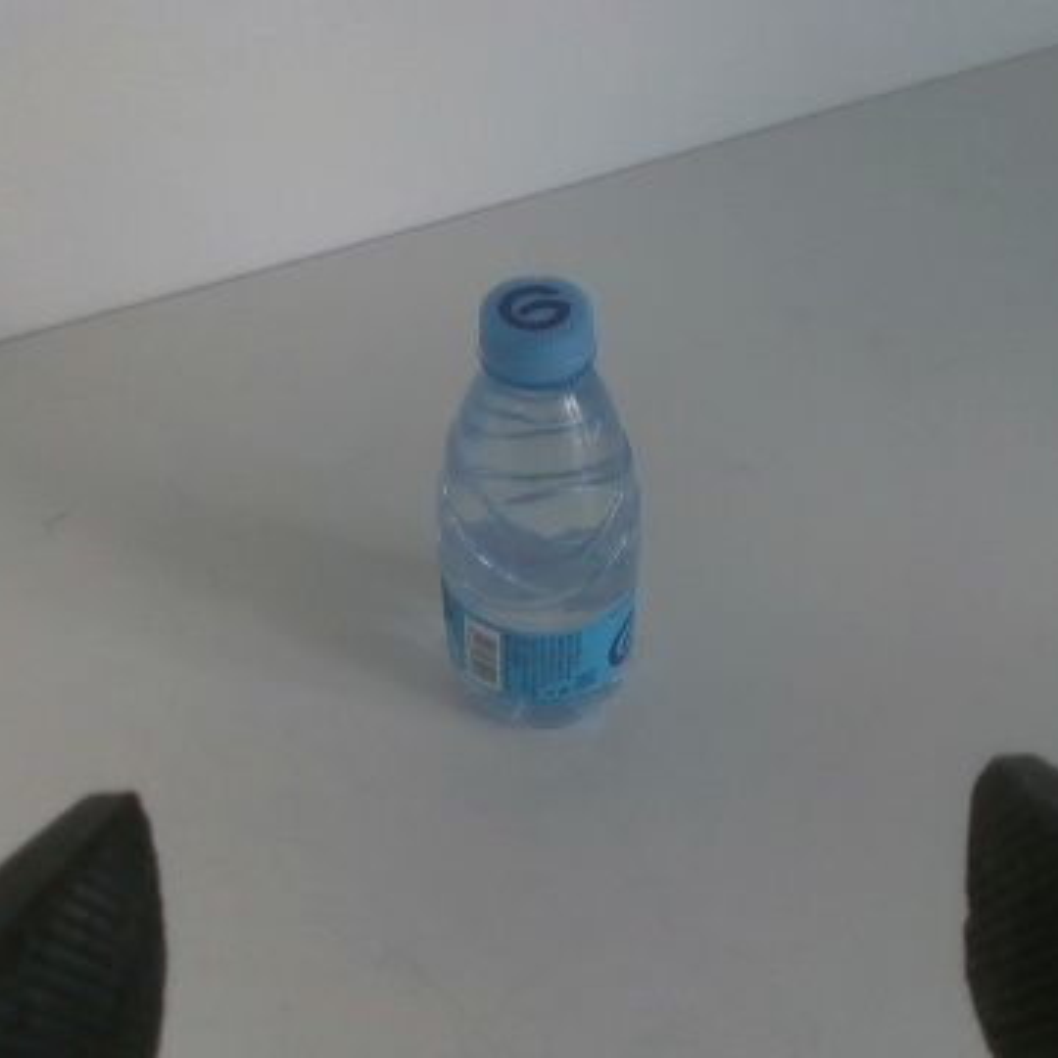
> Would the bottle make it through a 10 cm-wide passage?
Yes.
